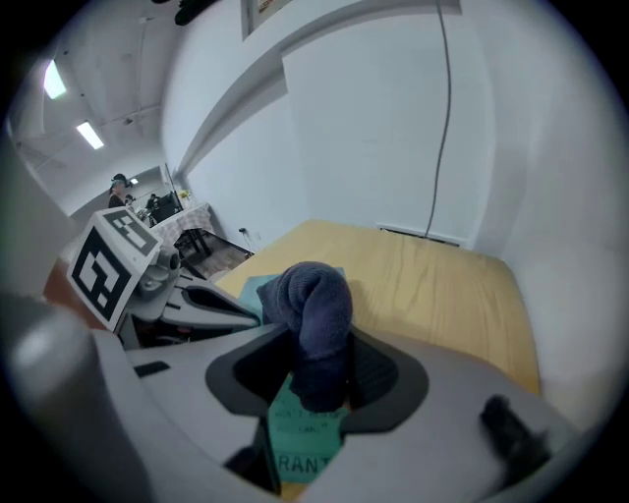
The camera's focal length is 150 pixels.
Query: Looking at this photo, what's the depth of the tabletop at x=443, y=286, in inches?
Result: 8.5
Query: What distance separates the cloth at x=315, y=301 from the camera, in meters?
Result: 0.090
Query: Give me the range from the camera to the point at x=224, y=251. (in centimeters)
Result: 212.1
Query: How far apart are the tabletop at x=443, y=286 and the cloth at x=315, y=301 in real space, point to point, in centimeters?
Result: 26.4
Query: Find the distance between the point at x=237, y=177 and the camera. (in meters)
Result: 1.124
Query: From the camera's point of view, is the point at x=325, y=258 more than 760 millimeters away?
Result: No
